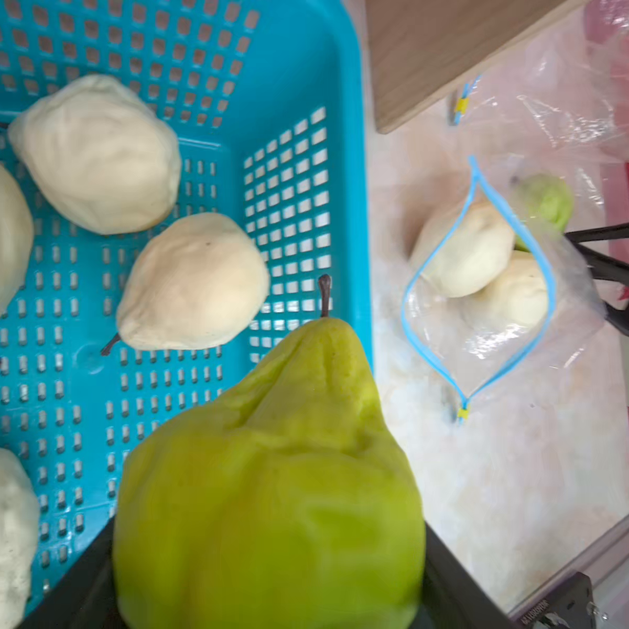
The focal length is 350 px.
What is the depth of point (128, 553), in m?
0.065
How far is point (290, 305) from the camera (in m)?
0.215
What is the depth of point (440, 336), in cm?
34.3
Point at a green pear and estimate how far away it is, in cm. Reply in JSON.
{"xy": [270, 490], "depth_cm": 6.2}
